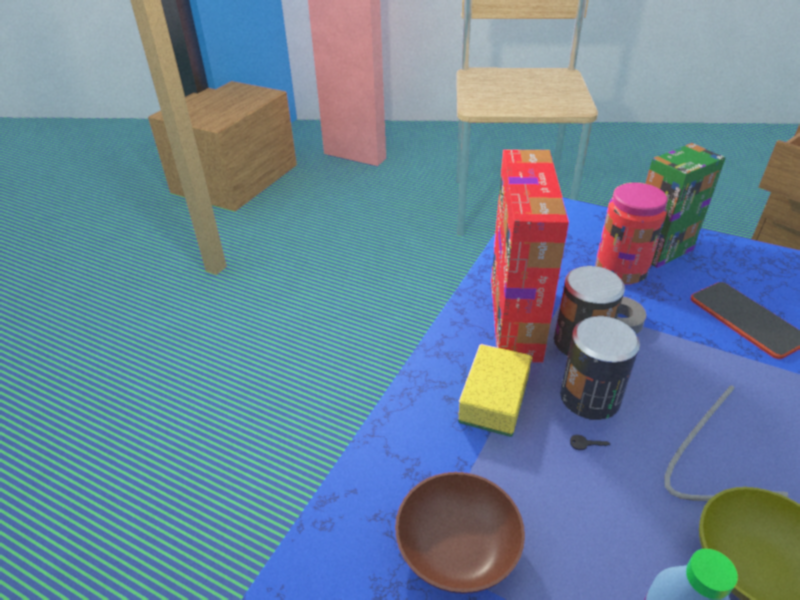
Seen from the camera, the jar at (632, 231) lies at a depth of 88.2 centimetres.
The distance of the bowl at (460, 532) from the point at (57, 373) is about 150.4 centimetres.
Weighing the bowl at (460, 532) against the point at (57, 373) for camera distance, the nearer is the bowl at (460, 532).
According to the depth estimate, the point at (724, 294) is 91.4 centimetres from the camera.
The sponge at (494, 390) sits 73.5 centimetres from the camera.
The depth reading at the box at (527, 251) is 71.0 centimetres.
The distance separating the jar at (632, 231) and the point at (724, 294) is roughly 17.7 centimetres.
